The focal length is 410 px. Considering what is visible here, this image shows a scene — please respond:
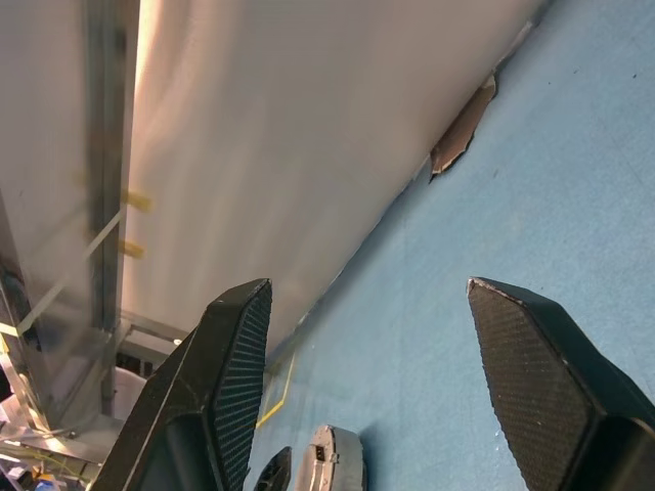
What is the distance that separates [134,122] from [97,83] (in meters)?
0.10

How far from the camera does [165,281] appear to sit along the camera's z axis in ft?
2.83

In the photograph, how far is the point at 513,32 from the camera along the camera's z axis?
0.44 metres

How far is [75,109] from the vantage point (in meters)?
0.46

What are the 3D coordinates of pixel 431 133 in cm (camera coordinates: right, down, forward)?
(14.1, -14.8, 53.0)

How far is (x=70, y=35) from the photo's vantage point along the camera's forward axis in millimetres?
401

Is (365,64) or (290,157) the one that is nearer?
(365,64)

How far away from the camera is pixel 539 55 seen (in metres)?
0.38

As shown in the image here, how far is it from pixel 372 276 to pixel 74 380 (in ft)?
2.32

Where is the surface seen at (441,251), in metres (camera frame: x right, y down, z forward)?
(0.122, 0.006, 0.419)

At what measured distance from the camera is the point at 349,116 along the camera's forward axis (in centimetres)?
52.5

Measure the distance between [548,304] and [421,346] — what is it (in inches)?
12.42

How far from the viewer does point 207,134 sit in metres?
0.58

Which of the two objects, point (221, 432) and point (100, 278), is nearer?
point (221, 432)

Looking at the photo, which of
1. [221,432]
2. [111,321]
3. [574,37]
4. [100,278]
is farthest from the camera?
[111,321]

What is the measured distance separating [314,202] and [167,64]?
0.28 m

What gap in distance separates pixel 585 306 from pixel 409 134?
1.185ft

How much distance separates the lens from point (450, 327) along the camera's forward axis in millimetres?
345

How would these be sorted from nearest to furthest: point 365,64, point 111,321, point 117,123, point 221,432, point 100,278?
1. point 221,432
2. point 365,64
3. point 117,123
4. point 100,278
5. point 111,321

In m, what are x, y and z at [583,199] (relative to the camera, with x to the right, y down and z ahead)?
(0.168, -0.029, 0.259)

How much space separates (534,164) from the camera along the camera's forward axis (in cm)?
32.5

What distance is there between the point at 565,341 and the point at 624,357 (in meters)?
0.16

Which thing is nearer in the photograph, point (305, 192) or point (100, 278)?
point (305, 192)
